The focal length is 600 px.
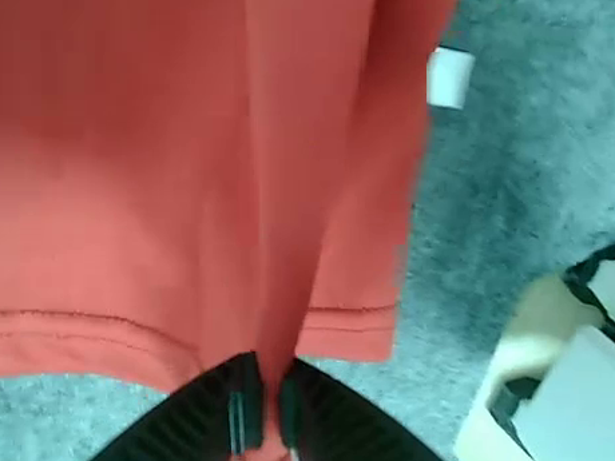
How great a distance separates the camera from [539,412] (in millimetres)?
197

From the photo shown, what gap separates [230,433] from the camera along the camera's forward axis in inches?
4.53

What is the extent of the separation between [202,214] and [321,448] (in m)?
0.07

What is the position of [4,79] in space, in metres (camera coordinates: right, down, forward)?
(-0.069, -0.034, 0.139)

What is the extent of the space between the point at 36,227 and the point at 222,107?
57 millimetres

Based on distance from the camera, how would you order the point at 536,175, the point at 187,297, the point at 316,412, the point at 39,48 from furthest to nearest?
the point at 536,175
the point at 187,297
the point at 39,48
the point at 316,412

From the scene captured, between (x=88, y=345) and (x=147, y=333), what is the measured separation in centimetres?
1.7

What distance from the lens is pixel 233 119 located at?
0.14m

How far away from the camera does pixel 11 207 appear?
150 mm

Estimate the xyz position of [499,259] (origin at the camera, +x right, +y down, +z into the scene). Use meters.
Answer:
(0.060, 0.009, 0.191)

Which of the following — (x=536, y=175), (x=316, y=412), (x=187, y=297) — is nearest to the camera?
(x=316, y=412)

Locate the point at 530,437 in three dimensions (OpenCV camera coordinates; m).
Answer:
(0.073, 0.068, 0.197)

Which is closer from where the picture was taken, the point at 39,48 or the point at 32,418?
the point at 39,48

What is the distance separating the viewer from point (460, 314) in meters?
0.20

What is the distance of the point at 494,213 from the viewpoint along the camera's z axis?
18.4cm

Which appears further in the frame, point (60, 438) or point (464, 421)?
point (464, 421)

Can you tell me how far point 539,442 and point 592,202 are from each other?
78 millimetres

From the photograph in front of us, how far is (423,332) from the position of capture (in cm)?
19.7

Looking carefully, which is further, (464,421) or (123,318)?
(464,421)

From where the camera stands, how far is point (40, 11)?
0.443ft

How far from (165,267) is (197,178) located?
2.6 cm

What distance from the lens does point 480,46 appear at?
0.17m
